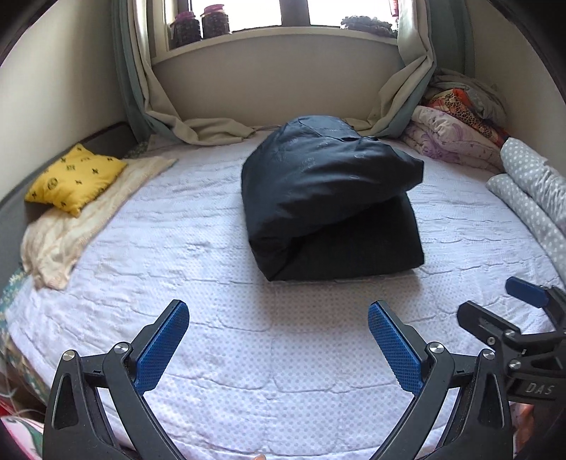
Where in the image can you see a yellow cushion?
(76, 176)

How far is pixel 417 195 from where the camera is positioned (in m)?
0.444

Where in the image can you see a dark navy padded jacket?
(328,201)

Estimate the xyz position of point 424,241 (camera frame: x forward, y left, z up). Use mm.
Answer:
(327, -268, -3)

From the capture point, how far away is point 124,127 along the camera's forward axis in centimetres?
88.7

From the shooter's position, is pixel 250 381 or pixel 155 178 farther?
pixel 155 178

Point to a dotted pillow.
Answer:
(531,184)

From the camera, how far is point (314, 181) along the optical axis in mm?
245

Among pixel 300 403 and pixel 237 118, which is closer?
pixel 300 403

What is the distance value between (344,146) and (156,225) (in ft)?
1.383

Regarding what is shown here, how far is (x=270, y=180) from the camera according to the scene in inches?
11.68

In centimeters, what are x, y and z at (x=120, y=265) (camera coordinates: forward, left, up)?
(34.3, 30.3, -5.0)

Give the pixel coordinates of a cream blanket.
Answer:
[71, 233]

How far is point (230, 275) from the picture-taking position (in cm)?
31.8

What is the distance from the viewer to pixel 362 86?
82.7 cm

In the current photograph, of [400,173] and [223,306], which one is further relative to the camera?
[223,306]

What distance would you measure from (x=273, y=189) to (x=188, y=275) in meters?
0.187

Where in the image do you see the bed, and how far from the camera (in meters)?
[247, 335], 0.241 meters

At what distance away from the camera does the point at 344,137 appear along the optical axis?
0.291 m

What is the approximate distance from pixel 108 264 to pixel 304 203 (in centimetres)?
40.1

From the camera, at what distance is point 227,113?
37.44 inches

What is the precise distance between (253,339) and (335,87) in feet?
3.622
